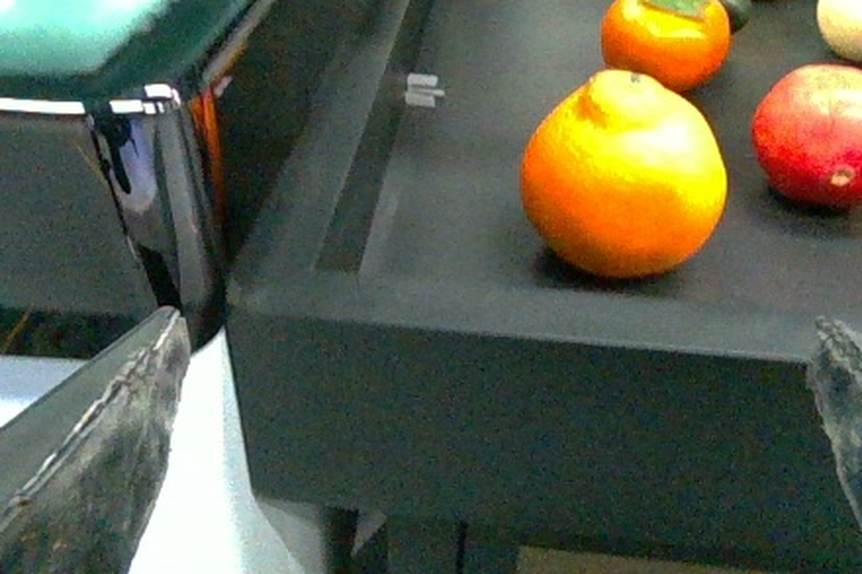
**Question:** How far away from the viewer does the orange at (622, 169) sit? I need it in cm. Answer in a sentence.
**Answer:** Looking through the camera, the orange at (622, 169) is about 32.5 cm away.

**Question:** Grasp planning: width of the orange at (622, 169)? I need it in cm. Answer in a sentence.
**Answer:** A grasp on the orange at (622, 169) requires a jaw opening of about 8.7 cm.

